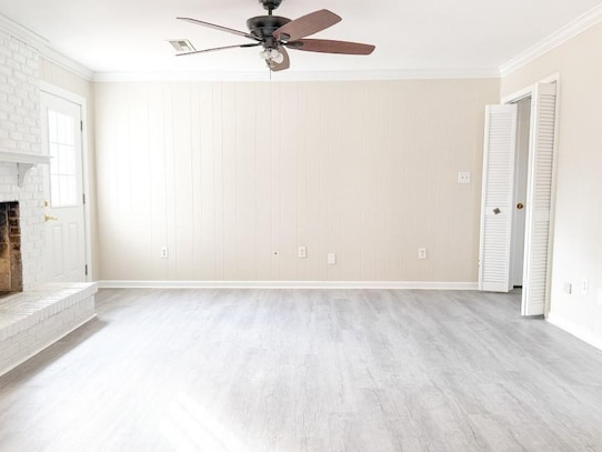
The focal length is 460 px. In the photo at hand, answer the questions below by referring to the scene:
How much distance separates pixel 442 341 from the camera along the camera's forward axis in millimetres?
3702

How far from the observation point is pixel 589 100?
3764 mm

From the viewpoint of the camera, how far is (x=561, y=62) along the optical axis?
4.18 meters

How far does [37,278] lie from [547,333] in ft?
14.6

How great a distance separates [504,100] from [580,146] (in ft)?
5.48

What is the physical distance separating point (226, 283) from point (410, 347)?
8.81 ft

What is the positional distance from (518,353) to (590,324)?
2.36 ft

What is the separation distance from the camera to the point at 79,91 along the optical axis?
5.12 m

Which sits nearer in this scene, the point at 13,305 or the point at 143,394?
the point at 143,394

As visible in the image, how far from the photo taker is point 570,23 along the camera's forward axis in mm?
3888

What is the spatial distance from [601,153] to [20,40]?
4771 mm

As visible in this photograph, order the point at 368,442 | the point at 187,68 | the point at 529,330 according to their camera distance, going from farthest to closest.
the point at 187,68 → the point at 529,330 → the point at 368,442

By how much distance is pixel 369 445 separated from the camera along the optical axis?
7.16 feet

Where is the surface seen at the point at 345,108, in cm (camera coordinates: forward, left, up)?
(551, -53, 138)

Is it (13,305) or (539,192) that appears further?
(539,192)

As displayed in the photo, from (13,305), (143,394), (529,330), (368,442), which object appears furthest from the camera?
(529,330)

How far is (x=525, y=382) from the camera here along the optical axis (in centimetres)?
293

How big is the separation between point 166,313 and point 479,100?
13.9 feet

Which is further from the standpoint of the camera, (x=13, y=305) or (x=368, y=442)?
(x=13, y=305)

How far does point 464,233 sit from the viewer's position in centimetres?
562

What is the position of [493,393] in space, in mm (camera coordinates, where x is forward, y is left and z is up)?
(2765, -1135, -990)

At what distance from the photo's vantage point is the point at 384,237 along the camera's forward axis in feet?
18.4

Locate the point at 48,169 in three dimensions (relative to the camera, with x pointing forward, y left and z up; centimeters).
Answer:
(449, 249, 56)
